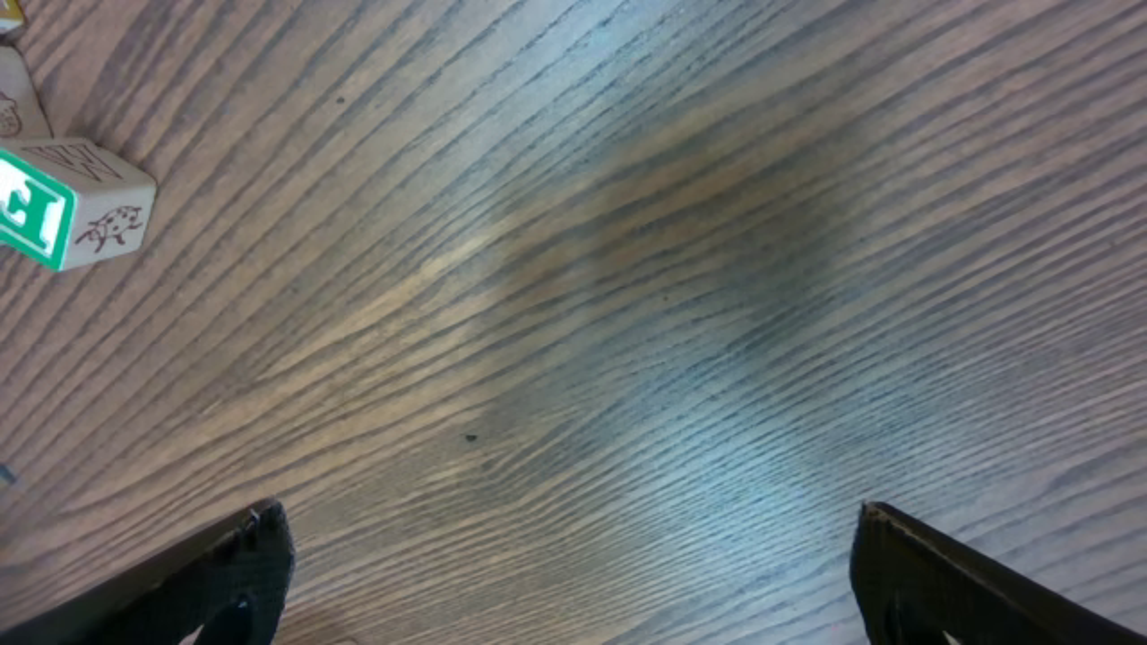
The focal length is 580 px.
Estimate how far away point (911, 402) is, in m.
0.19
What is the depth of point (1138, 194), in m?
0.16
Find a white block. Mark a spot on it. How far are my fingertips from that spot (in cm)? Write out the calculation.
Where the fingertips would meet: pixel (567, 533), depth ≈ 9.5 cm
White block: pixel (77, 196), depth ≈ 17.2 cm
Forward = object depth - fingertip depth = 17.2 - 9.5 = 7.7 cm
Right of the fingertips ≈ -14.7 cm
Down from the fingertips ≈ -7.2 cm
Straight-line distance = √(forward² + right² + down²) = √(7.7² + (-14.7)² + (-7.2)²) = 18.1 cm
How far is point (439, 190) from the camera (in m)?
0.18
